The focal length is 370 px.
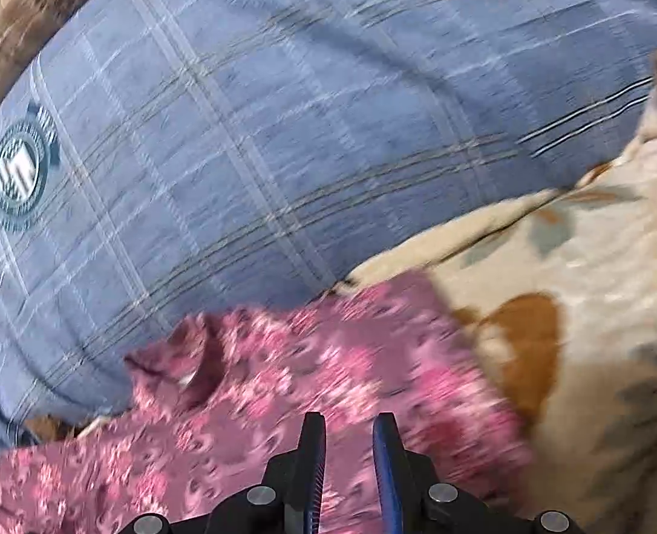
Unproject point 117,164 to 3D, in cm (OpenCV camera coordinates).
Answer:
(-19.2, -10.1, 29.6)

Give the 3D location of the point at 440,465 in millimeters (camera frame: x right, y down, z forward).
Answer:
(47, 81, 132)

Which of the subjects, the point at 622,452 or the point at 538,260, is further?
the point at 538,260

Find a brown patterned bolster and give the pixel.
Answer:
[2, 20]

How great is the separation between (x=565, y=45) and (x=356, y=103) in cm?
19.5

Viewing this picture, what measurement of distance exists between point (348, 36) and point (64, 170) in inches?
11.56

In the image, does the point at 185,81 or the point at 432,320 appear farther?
the point at 185,81

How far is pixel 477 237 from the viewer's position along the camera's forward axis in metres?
0.27

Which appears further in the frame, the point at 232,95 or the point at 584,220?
the point at 232,95

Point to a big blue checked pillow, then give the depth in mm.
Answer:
(243, 123), 277 mm

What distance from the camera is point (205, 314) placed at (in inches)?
12.22

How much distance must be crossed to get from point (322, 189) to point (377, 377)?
0.15 meters

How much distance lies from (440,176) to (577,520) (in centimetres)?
24.4

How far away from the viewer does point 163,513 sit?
8.04 inches

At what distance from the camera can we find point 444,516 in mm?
63

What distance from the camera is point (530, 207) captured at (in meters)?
0.27

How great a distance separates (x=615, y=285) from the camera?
15.5 centimetres

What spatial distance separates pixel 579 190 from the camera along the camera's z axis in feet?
0.85

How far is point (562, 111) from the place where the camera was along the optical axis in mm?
248
